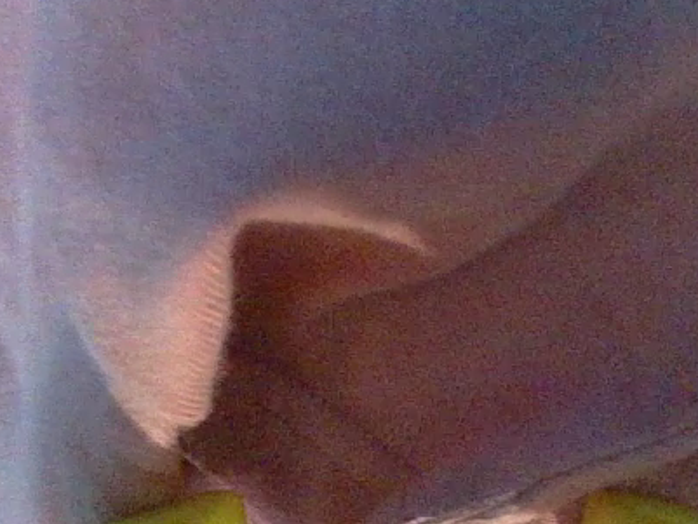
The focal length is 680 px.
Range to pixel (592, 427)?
76 millimetres or so.
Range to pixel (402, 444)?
87 millimetres or so.
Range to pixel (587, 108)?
69 millimetres or so.
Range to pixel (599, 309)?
76 millimetres or so.
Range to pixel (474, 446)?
83 millimetres or so.
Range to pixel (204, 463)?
98 millimetres or so.
